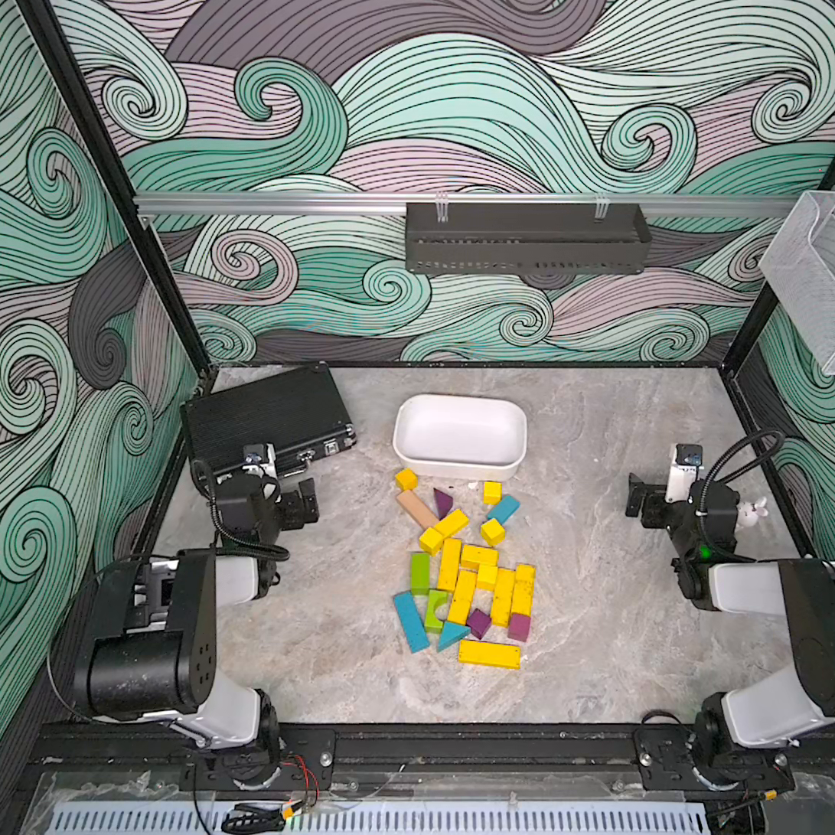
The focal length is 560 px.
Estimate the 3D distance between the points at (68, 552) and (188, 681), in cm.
53.5
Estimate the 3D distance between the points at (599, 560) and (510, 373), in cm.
45.8
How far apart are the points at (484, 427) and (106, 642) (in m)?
0.774
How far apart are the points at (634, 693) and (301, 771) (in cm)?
47.5
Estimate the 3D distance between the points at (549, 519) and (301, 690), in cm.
48.4
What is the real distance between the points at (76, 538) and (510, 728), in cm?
70.9
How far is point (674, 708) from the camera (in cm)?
79.5
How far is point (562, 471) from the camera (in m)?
1.061
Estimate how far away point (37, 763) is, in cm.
75.6
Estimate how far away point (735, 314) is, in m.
1.184
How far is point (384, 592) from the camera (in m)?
0.908
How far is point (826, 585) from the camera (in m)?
0.495
